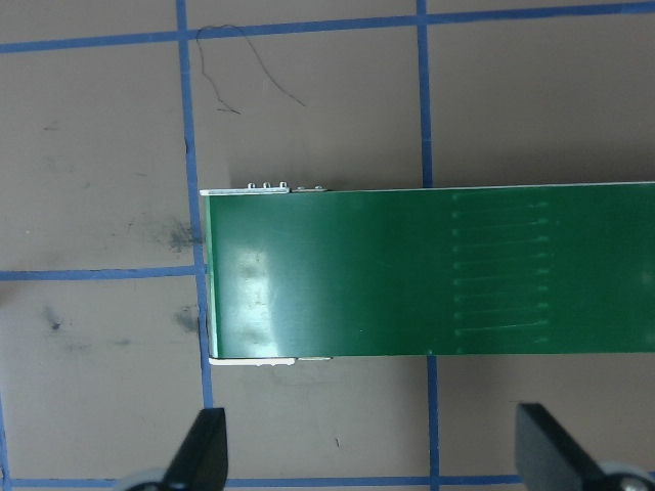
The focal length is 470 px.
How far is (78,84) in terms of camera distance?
489 millimetres

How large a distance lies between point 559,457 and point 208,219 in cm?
36.0

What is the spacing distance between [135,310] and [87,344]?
0.220 feet

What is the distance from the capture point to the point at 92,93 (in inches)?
19.27

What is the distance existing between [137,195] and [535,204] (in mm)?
391

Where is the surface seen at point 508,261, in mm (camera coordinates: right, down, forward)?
(154, 17, 418)

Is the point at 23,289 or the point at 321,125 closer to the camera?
the point at 321,125

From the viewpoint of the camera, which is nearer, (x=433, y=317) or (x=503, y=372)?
(x=433, y=317)

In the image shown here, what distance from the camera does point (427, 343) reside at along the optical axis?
42.4 cm

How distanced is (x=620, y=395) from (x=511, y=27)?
39.2 cm

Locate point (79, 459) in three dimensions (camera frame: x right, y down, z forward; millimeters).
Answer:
(-284, 243, 526)

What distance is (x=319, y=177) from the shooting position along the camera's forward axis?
0.49 metres

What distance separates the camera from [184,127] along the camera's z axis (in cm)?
48.8

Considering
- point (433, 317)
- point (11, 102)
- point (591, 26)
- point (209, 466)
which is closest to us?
point (209, 466)

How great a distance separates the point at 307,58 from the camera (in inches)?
18.74

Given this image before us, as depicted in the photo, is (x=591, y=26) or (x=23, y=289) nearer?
(x=591, y=26)

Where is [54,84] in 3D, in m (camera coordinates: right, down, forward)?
(-0.290, -0.165, 0.491)

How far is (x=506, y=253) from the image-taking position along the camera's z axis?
417mm

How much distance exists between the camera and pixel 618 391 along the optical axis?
0.49 meters

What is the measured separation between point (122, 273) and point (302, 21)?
0.32 meters

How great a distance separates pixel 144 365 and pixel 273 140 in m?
0.28

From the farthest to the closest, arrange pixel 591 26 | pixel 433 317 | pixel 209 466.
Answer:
pixel 591 26, pixel 433 317, pixel 209 466

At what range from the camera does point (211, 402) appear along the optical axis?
51.2cm
